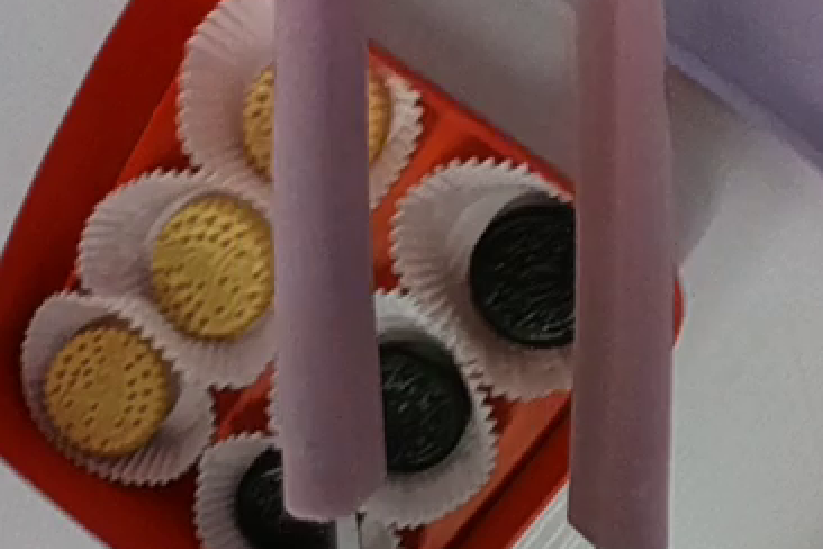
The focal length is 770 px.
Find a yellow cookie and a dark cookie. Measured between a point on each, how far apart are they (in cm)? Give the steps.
Yellow cookie: at (212, 262), depth ~ 25.2 cm
Dark cookie: at (522, 262), depth ~ 24.1 cm
Gap in the image plane ~ 10.5 cm
Depth gap = 25.2 - 24.1 = 1.1 cm
Straight-line distance = sqrt(gap in the image plane**2 + depth gap**2) = sqrt(10.5**2 + 1.1**2) = 10.6 cm
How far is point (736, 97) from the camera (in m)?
0.229
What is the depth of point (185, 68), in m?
0.222
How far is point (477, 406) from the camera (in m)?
0.247
